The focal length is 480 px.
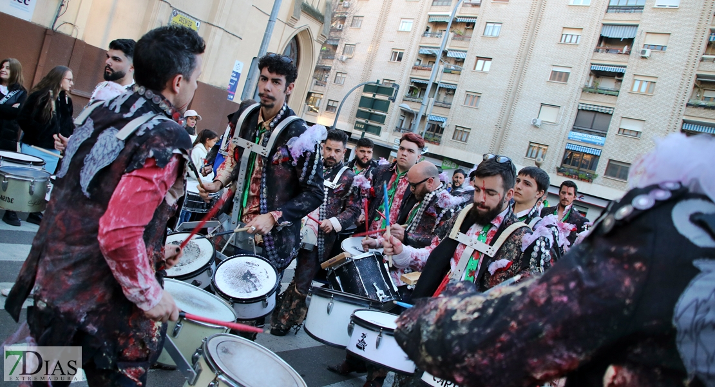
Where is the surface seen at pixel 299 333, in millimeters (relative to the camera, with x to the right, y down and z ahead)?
(-615, 1478, 5082)

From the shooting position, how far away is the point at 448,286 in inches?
56.5

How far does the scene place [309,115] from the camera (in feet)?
156

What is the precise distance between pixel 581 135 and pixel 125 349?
33003mm

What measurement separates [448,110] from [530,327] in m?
37.2

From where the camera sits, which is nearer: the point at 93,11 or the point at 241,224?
the point at 241,224

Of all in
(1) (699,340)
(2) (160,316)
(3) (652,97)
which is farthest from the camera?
(3) (652,97)

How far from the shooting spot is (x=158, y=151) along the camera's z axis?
5.81 ft

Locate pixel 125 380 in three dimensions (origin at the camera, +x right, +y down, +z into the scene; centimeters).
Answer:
(-91, 73, 189)

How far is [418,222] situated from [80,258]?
388 cm

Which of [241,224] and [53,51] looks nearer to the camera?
[241,224]

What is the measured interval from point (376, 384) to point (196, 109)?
1209 centimetres

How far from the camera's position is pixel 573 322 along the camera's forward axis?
3.42 feet

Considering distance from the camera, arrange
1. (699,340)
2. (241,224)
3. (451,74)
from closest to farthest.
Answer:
(699,340) → (241,224) → (451,74)

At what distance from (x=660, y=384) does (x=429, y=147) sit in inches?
1443

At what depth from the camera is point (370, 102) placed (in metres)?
19.2

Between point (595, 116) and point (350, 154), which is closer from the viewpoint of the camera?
point (595, 116)

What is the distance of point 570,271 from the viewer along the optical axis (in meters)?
1.08

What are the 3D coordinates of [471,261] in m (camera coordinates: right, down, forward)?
(0.77, 0.46, 3.24)

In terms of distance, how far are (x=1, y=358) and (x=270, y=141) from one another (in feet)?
6.75

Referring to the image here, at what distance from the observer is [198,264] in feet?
11.7

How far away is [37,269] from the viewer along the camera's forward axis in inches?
73.4

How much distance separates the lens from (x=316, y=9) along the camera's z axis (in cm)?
1862
